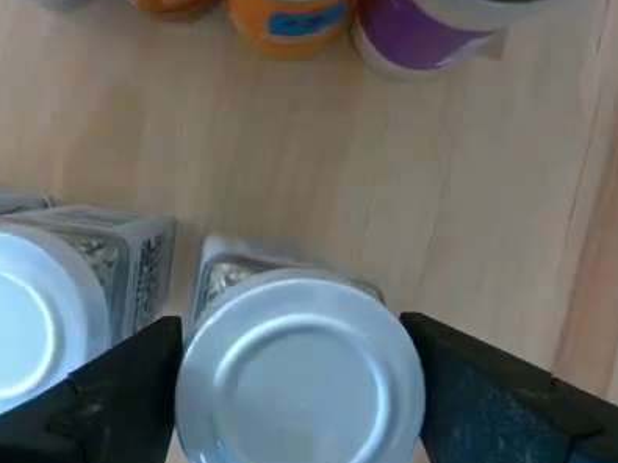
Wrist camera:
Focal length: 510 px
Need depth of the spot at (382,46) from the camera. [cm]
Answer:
18.4 cm.
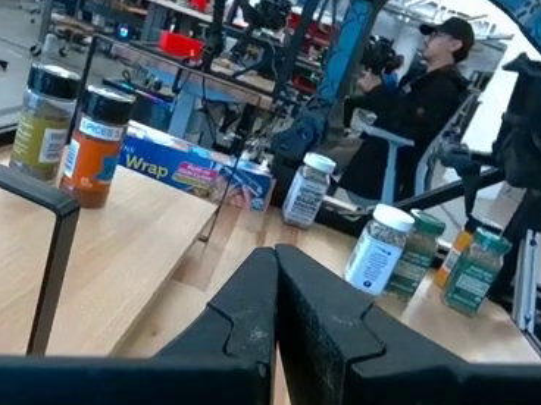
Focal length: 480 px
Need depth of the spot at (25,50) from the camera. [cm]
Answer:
354.3 cm.
